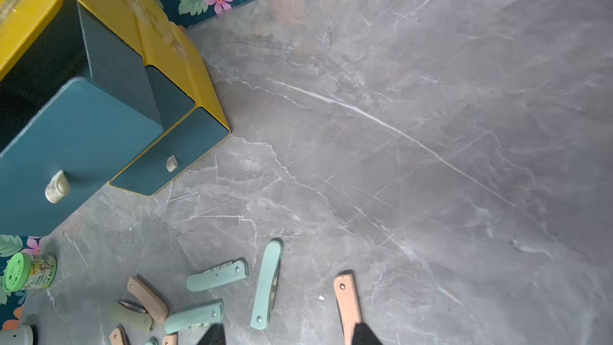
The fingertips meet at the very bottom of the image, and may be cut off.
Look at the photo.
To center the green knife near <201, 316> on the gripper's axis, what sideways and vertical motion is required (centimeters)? The in-plane displacement from the gripper axis to the green knife near <201, 316> amounts to 10.7 centimeters to the left and 18.6 centimeters down.
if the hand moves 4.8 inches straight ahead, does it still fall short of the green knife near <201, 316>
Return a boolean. true
